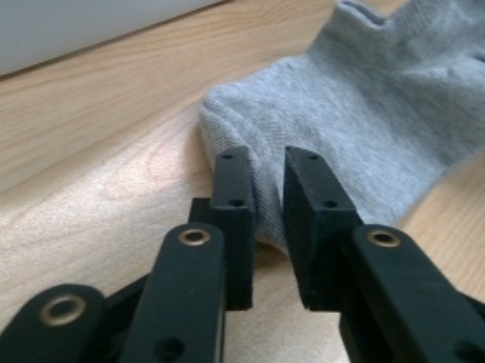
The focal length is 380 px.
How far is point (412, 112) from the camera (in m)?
0.141
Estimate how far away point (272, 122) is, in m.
0.119
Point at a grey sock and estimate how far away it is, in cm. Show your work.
Location: (402, 115)
Endpoints: (334, 13), (446, 172)
Span in the image = √((446 − 334)² + (172 − 13)²) = 194 px
True span ≈ 7.5 cm
Distance from the camera = focal length × true span / span in the image = 380 × 7.5 / 194 = 14.7 cm
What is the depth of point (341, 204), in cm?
7.4
